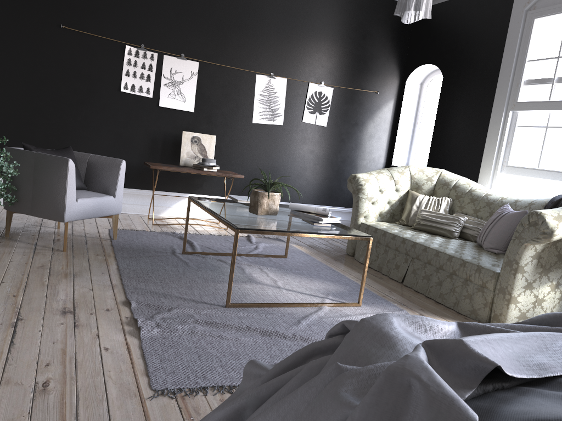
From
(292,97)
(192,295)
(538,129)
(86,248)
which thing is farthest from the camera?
(292,97)

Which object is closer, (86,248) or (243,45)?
(86,248)

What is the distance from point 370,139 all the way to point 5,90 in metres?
5.00

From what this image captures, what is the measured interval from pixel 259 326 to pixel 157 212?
12.8 feet

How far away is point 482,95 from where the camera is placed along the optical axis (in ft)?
20.1

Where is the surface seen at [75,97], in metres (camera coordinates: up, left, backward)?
(1.48, 2.48, -5.88)

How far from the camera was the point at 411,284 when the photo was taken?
4.56 m

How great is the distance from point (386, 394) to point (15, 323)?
241cm

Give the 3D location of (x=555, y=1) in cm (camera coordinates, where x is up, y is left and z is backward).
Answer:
(233, -292, -518)

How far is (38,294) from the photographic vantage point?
3.10 metres

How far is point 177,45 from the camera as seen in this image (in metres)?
6.22

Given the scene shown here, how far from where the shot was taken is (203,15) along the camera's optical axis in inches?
247

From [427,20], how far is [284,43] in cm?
222

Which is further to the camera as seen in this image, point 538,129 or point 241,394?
point 538,129

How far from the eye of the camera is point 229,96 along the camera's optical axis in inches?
260

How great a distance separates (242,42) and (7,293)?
466 cm

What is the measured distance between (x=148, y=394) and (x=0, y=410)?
0.56m

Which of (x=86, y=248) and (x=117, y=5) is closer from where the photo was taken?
(x=86, y=248)

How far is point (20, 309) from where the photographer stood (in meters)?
2.83

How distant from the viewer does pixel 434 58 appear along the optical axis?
7.00 metres

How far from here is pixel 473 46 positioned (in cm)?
632

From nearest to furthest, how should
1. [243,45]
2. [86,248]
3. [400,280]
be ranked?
[86,248] → [400,280] → [243,45]

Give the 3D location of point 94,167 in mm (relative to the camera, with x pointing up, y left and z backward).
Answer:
(514, 1818, -4735)
